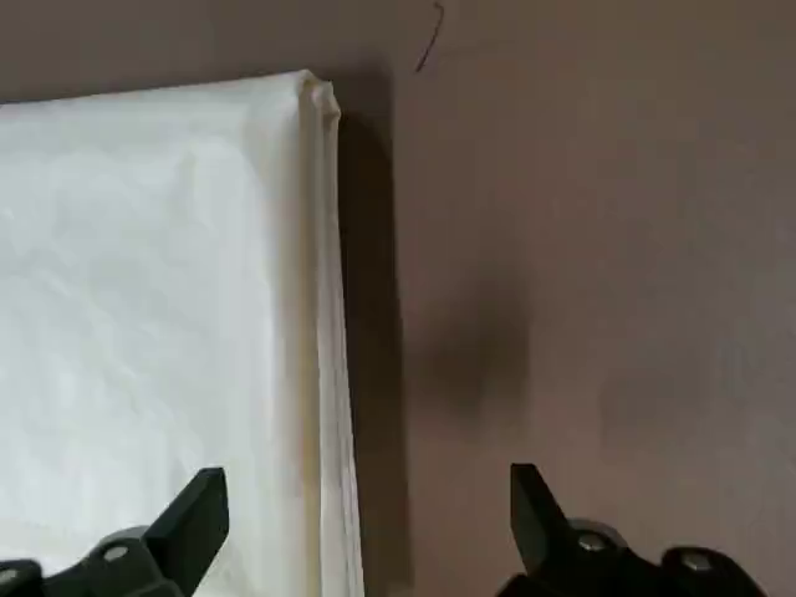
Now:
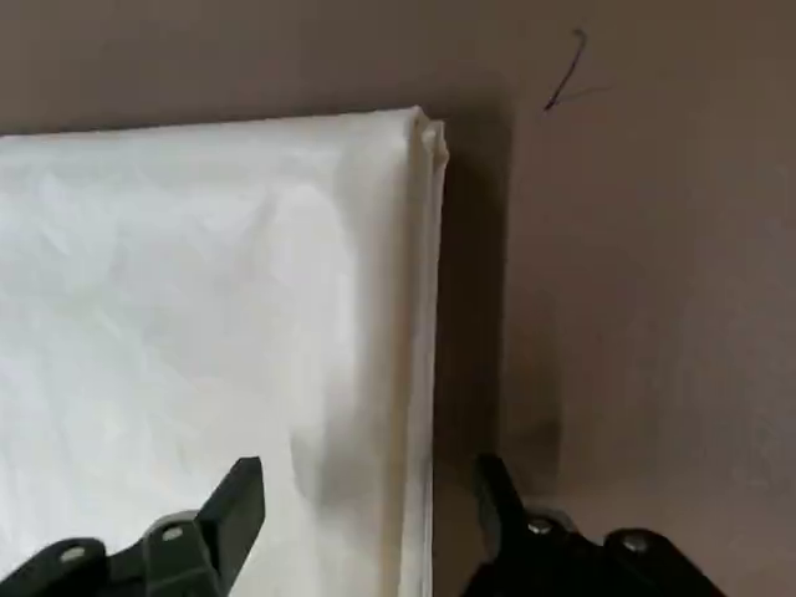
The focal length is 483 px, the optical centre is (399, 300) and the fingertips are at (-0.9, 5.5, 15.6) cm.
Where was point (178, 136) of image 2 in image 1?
[106, 102]
